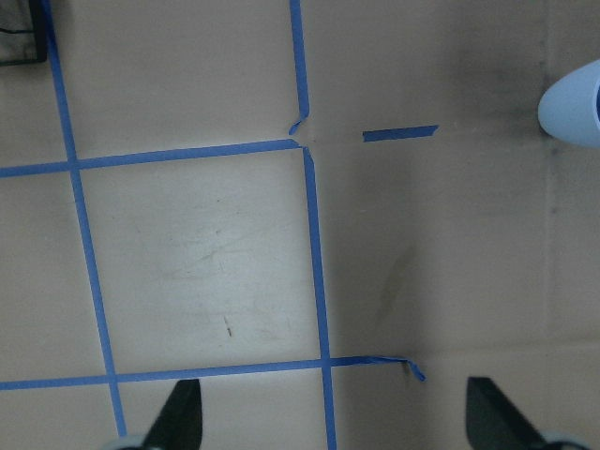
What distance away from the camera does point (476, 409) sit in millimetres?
137

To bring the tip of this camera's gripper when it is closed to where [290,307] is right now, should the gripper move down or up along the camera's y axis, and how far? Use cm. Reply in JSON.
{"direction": "down", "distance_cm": 3.2}

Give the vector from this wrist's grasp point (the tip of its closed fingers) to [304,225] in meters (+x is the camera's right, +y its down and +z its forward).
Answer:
(-0.012, -0.057, 0.291)

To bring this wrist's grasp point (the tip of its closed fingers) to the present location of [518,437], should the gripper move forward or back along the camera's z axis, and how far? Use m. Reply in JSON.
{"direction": "back", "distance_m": 0.051}

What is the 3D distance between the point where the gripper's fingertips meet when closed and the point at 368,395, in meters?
0.356

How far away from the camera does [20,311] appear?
1.562 feet

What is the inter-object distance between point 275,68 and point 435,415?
413mm

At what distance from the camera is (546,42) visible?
413mm

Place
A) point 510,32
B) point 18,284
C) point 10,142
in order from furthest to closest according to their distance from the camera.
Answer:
point 18,284, point 10,142, point 510,32

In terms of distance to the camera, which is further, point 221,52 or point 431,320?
point 431,320

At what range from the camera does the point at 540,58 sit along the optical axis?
1.364 ft

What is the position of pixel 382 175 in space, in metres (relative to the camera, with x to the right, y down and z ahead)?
(0.079, -0.049, 0.440)

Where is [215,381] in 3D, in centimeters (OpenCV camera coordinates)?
(-10.0, 17.6, 48.7)

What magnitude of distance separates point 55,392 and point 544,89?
61.5cm

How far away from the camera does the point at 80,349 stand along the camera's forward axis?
0.483 metres

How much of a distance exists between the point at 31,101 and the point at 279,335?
350 mm

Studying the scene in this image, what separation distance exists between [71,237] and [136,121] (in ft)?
0.469

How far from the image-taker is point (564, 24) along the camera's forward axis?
409mm

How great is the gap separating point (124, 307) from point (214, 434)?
180 millimetres

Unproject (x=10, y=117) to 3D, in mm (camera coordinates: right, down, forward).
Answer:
(-297, -108, 437)

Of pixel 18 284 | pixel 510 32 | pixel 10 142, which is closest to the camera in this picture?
pixel 510 32

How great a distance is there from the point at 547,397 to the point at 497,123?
1.009 ft

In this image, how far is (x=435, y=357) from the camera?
475mm

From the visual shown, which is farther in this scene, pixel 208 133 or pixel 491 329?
pixel 491 329

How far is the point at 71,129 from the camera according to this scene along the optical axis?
43.9 centimetres

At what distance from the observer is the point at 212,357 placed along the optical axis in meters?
0.481
